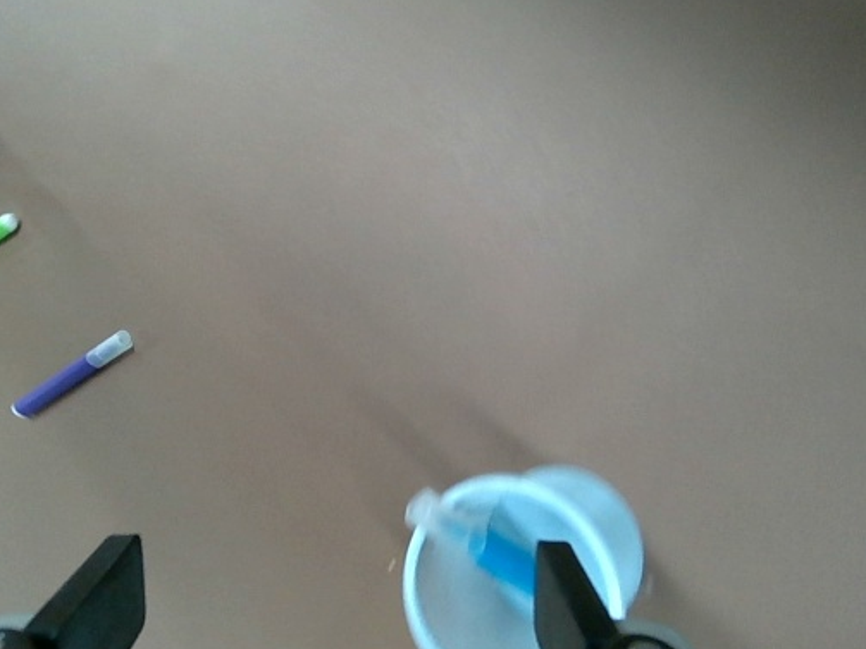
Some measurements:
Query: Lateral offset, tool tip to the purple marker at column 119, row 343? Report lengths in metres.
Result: 0.190 m to the left
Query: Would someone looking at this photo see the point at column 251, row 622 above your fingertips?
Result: no
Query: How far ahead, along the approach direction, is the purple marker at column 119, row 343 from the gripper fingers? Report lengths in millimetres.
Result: 341 mm
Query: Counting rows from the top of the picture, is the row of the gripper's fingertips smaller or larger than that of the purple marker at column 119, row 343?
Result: larger
